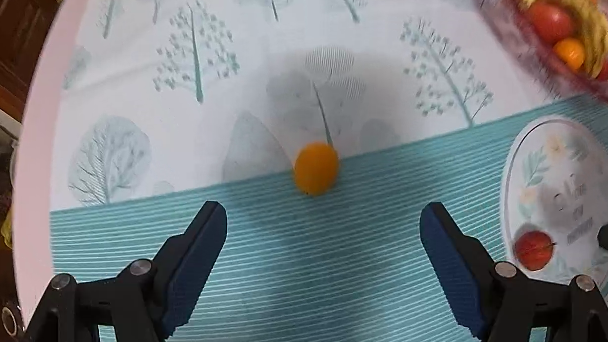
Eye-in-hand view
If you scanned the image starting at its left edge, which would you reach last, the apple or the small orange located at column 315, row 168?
the apple
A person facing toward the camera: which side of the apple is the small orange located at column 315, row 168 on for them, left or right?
right
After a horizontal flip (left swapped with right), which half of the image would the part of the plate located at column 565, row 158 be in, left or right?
left
